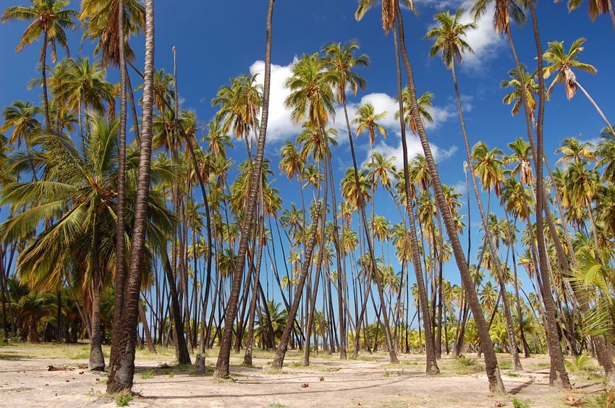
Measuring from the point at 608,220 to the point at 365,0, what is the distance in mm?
28454

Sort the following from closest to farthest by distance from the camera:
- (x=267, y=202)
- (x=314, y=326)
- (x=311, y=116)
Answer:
1. (x=311, y=116)
2. (x=267, y=202)
3. (x=314, y=326)

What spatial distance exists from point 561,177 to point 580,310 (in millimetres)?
21338

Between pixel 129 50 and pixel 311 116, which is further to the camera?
pixel 311 116

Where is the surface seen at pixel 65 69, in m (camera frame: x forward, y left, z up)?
(26.09, 15.47, 8.58)

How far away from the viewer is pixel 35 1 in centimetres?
2312

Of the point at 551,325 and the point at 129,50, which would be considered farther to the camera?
the point at 129,50

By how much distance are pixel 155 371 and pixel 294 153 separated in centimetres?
2239

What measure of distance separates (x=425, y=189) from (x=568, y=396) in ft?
95.3

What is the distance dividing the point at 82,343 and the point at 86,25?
36097 mm

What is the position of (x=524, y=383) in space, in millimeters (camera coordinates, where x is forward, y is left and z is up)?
(16000, -8491, -7017)

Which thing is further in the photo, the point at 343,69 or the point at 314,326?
the point at 314,326

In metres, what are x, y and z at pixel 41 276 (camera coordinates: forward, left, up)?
(13.41, 8.74, -2.39)

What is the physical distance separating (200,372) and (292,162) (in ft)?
72.9

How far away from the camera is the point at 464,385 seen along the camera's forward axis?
46.9ft

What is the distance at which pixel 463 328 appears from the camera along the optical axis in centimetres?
3828

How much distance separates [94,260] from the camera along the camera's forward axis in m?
14.2

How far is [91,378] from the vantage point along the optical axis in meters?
12.4

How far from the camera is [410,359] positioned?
34625 millimetres

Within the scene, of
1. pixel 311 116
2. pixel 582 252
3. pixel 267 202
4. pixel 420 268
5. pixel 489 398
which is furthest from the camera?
pixel 267 202

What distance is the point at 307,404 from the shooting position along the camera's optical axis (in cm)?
979

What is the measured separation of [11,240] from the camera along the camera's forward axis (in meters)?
13.6

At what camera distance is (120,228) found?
11500mm
